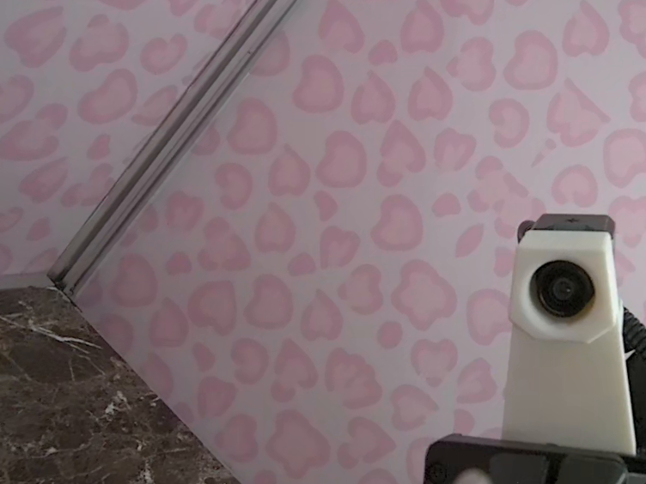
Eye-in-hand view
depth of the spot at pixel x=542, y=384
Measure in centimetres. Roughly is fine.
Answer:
~20 cm
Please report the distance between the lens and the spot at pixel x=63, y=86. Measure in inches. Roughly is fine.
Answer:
~28 in
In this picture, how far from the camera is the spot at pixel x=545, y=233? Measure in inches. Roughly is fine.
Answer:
~7 in
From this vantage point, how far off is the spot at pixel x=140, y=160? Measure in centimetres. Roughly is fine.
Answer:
~87 cm
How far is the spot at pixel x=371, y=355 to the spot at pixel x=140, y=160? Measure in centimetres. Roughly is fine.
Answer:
~39 cm
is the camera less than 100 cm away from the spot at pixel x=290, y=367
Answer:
yes
